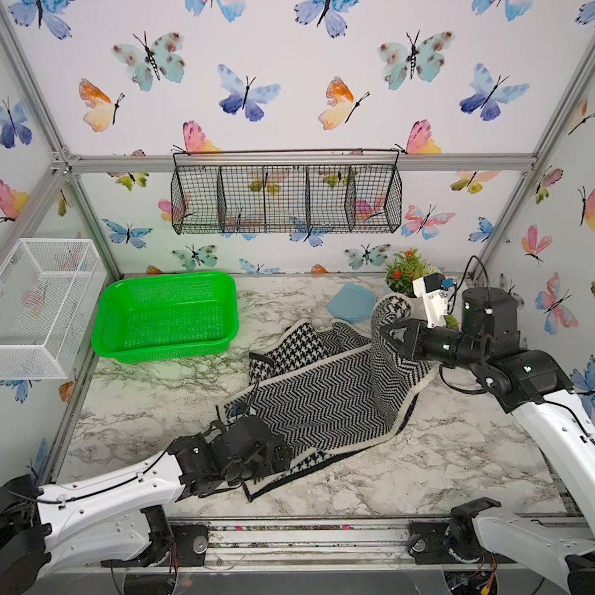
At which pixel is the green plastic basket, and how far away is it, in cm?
(143, 318), 112.3 cm
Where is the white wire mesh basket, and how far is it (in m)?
(38, 301), 0.779 m
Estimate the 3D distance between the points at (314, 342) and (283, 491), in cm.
36.5
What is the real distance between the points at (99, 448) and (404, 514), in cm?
70.2
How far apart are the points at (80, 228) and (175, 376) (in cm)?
50.5
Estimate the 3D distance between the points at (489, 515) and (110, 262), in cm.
116.0
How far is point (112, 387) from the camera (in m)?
0.981
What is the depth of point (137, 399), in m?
0.965
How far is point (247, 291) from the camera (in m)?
1.191
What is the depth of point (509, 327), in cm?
51.8
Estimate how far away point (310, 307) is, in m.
1.157
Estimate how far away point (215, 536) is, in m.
0.766
